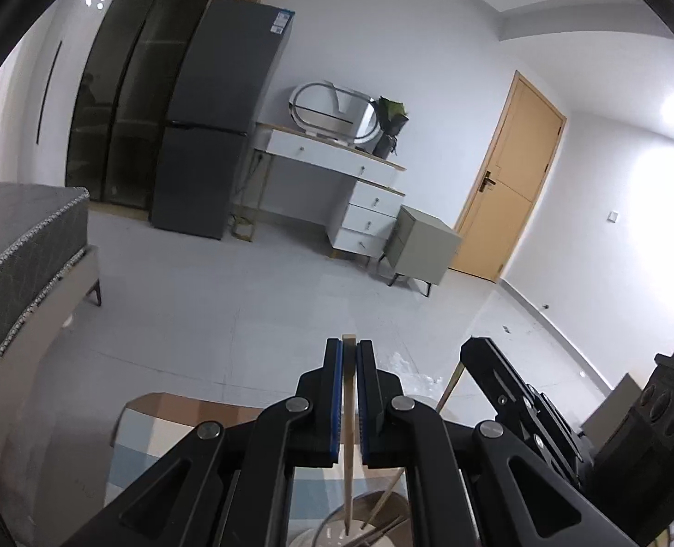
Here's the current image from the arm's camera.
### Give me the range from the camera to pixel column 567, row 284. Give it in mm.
~2074mm.

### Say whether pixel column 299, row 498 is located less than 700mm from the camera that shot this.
Yes.

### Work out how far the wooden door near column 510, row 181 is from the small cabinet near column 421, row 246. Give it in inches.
~60.0in.

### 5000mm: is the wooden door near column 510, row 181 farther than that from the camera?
No.

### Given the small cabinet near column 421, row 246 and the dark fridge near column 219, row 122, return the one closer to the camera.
The dark fridge.

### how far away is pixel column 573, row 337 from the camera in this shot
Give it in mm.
~1900mm.

